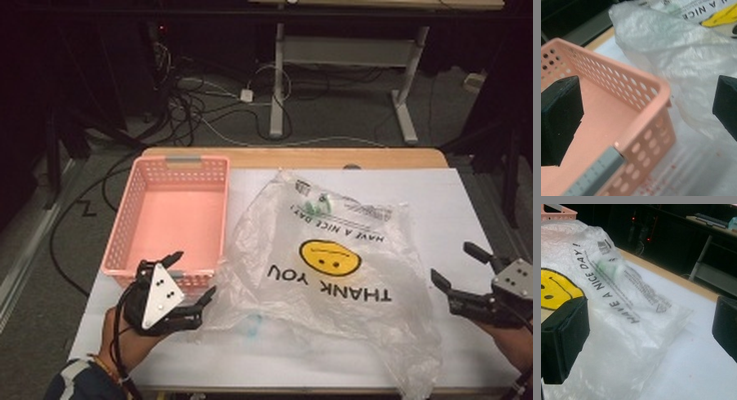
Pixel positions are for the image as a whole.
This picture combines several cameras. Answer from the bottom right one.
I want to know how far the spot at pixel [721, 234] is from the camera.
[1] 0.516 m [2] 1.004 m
2

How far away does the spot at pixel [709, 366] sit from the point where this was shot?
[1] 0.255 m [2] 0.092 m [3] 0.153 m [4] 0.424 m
1

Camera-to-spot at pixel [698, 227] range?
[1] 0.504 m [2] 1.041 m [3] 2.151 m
2

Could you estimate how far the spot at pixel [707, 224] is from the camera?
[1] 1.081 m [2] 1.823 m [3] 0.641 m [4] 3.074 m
1

